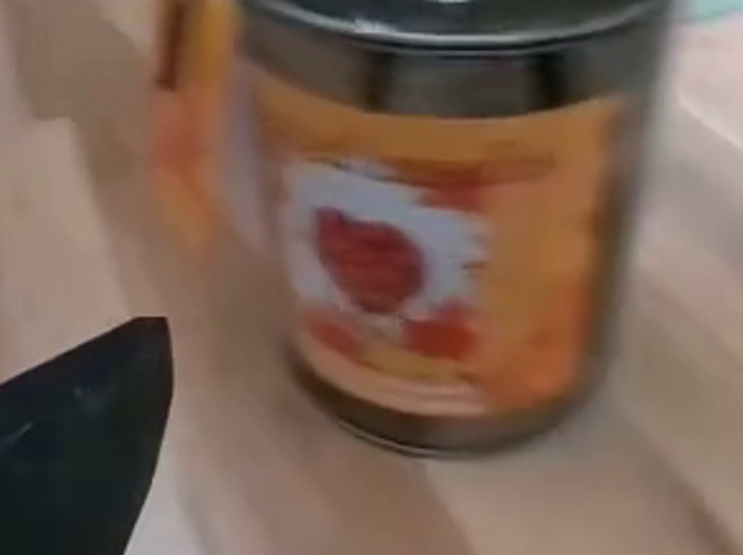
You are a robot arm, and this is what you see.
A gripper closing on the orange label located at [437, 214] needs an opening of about 2 inches.
